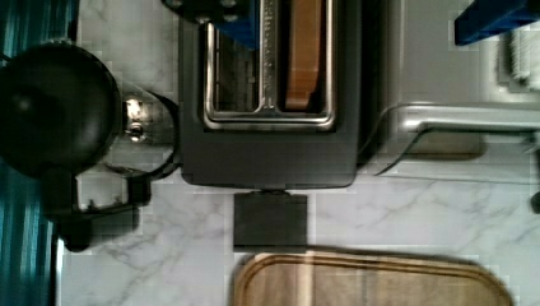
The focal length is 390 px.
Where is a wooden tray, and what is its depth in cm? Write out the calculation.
Location: (316, 278)
Edges: (236, 279), (496, 279)
Apparent span = 496 - 236 = 260 px
Physical span ≈ 28.4 cm
Distance from the camera = focal length · physical span / apparent span = 390 · 28.4 / 260 = 42.6 cm
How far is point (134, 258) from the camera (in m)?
0.463
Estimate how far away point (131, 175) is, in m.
0.397
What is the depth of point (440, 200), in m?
0.456
